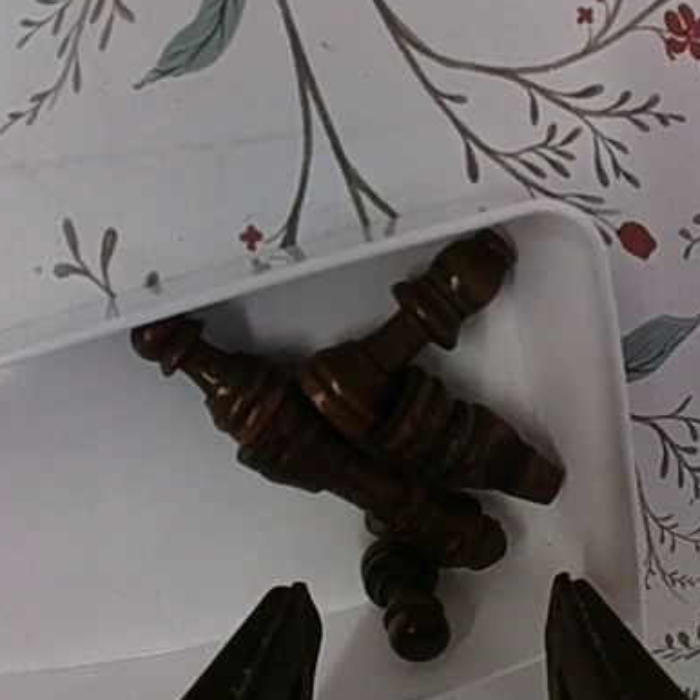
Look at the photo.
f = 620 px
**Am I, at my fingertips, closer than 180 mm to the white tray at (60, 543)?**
yep

